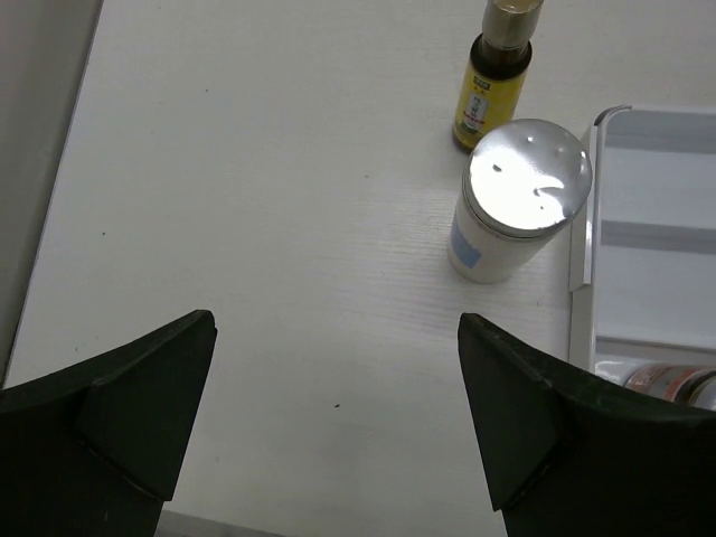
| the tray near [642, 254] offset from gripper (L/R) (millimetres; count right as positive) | 224 |
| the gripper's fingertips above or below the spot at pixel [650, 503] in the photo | above |
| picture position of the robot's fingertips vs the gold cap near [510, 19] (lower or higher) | lower |
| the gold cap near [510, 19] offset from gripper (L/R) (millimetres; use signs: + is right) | 87 |
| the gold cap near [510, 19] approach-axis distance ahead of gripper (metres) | 0.162 |
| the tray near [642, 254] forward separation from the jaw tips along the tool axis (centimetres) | 13.7 |
